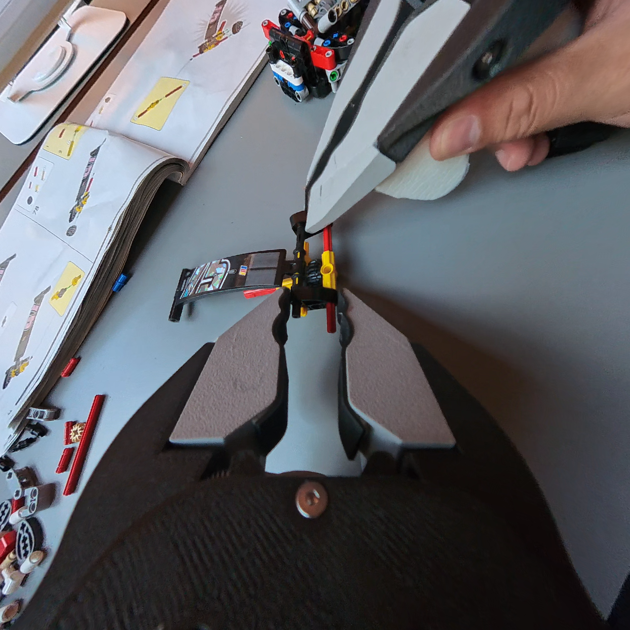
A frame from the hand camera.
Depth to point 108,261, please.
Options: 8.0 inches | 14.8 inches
8.0 inches
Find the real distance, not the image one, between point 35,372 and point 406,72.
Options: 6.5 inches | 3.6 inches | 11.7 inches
11.7 inches
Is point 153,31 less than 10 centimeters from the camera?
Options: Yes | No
No
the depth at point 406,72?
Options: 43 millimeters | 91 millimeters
91 millimeters
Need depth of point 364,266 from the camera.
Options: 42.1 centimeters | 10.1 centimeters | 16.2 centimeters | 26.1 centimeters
16.2 centimeters
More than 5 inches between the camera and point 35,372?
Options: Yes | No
Yes
